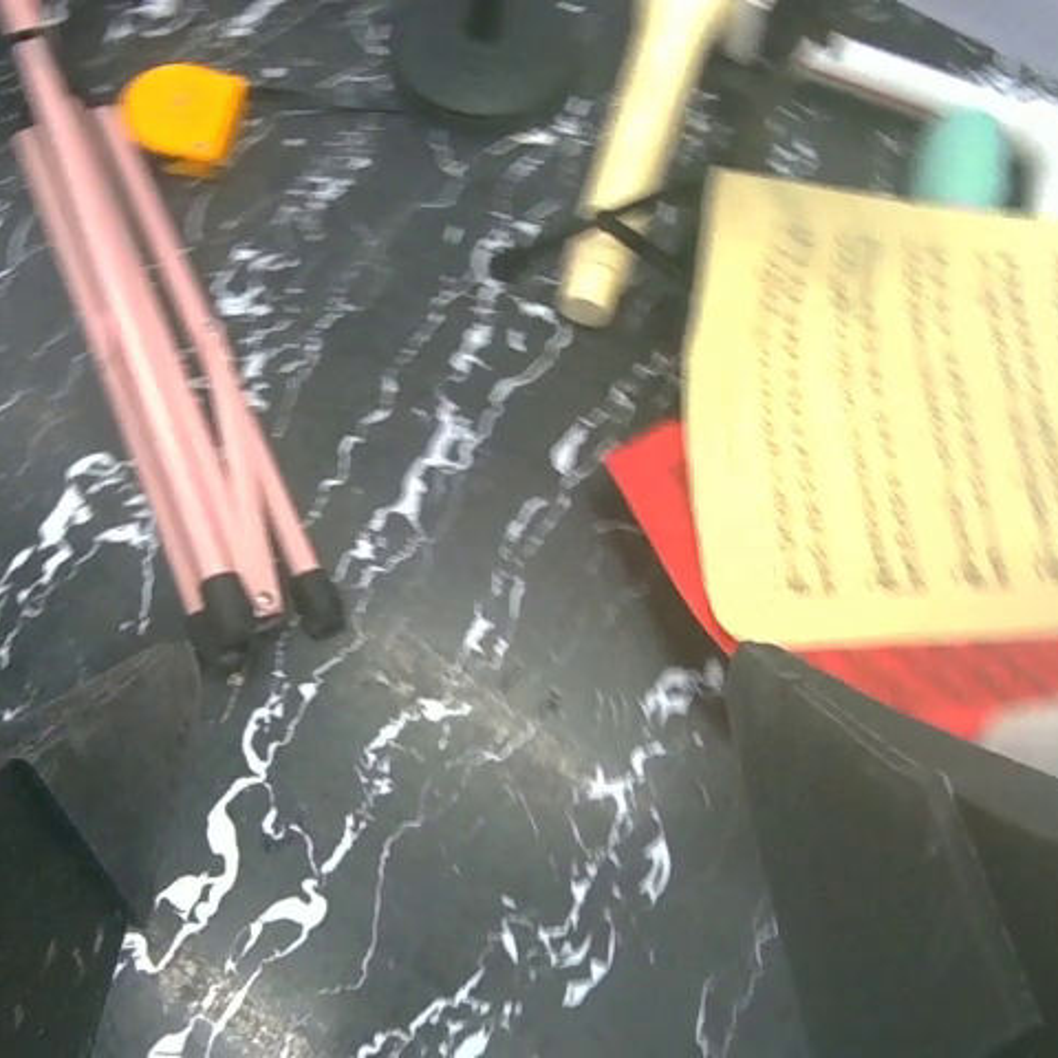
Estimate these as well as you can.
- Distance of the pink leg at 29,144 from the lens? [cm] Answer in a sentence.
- Judging by eye, the pink leg at 29,144 is 48.4cm from the camera.
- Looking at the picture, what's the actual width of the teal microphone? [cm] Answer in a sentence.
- The width of the teal microphone is 4.5cm.
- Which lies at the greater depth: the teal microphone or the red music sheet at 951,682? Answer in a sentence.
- Checking the teal microphone against the red music sheet, the farther from the camera turns out to be the teal microphone.
